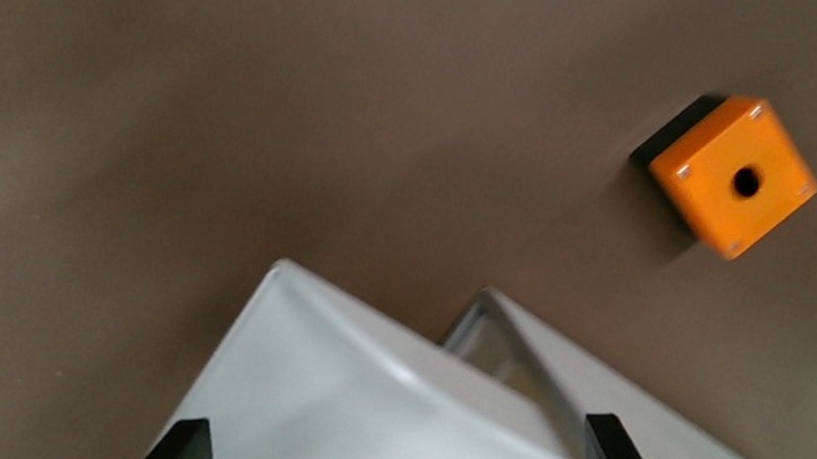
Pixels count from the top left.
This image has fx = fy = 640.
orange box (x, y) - (732, 174)
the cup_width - not in this picture
